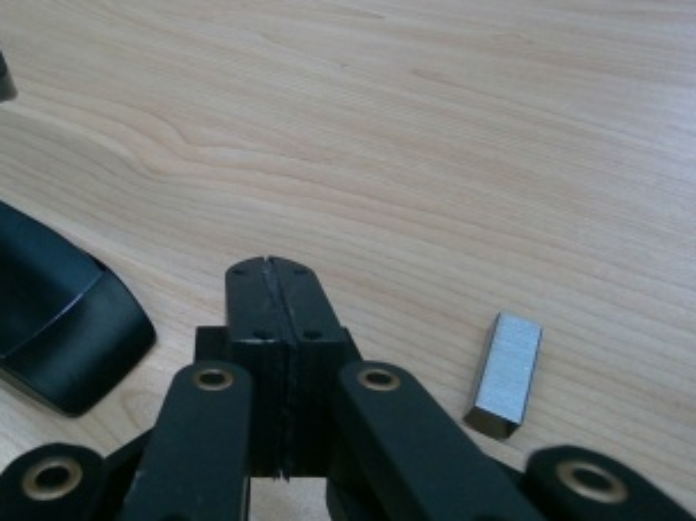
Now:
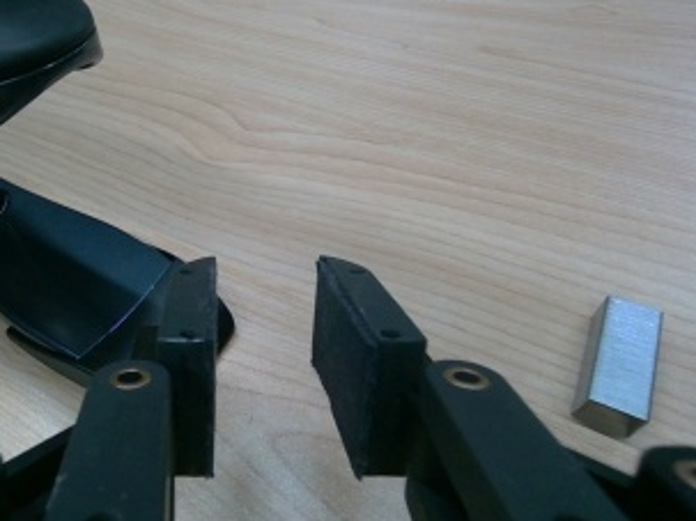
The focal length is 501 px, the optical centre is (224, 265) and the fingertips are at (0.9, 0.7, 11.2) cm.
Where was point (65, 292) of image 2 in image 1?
[2, 294]
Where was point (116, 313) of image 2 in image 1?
[45, 317]
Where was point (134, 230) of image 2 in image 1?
[75, 240]
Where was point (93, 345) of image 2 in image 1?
[17, 346]
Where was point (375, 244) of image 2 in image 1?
[302, 260]
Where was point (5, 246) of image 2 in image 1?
out of view
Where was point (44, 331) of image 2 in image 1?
out of view
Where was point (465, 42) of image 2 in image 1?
[397, 64]
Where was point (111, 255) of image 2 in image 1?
[50, 261]
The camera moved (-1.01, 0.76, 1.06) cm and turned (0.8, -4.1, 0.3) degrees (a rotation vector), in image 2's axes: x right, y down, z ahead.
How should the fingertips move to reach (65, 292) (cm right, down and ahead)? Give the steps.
Same point in image 1: (2, 294)
Lens distortion: small
Without the rotation = (2, 294) rotated by (-0.8, 4.1, -0.3) degrees = (44, 301)
Disparity in x = 44 − 65 = -21 px
Pixels from centre = 44 − 224 = -180 px
Depth = (focal length × move right − pixels from centre × move ahead) ÷ disparity = (501 × (-1.01) − (-180) × 1.06) ÷ (-21) = (-506.01 − (-190.8)) ÷ (-21) = -315.21 ÷ (-21) = 15.0 cm
Right of the camera = (x − centre x) × depth ÷ focal length = (65 − 224) × 15.0 ÷ 501 = -4.8 cm
Down from the camera = (y − centre y) × depth ÷ focal length = (292 − 265) × 15.0 ÷ 501 = 0.8 cm
From the fingertips = (right, down, depth) − fingertips = (-4.8, 0.8, 15.0) − (0.9, 0.7, 11.2) = (-5.7, 0.1, 3.8) cm
If I closed now, would that point be between the fingertips? no
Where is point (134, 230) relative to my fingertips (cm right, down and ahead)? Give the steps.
Same point in image 1: (75, 240)
Lens distortion: small
Without the rotation = (75, 240) rotated by (-0.8, 4.1, -0.3) degrees = (113, 248)
Disparity in x = 113 − 134 = -21 px
Pixels from centre = 113 − 224 = -111 px
Depth = (focal length × move right − pixels from centre × move ahead) ÷ disparity = (501 × (-1.01) − (-111) × 1.06) ÷ (-21) = (-506.01 − (-117.66)) ÷ (-21) = -388.35 ÷ (-21) = 18.5 cm
Right of the camera = (x − centre x) × depth ÷ focal length = (134 − 224) × 18.5 ÷ 501 = -3.3 cm
Down from the camera = (y − centre y) × depth ÷ focal length = (230 − 265) × 18.5 ÷ 501 = -1.3 cm
From the fingertips = (right, down, depth) − fingertips = (-3.3, -1.3, 18.5) − (0.9, 0.7, 11.2) = (-4.2, -2.0, 7.3) cm
If I closed now, would that point be between the fingertips? no
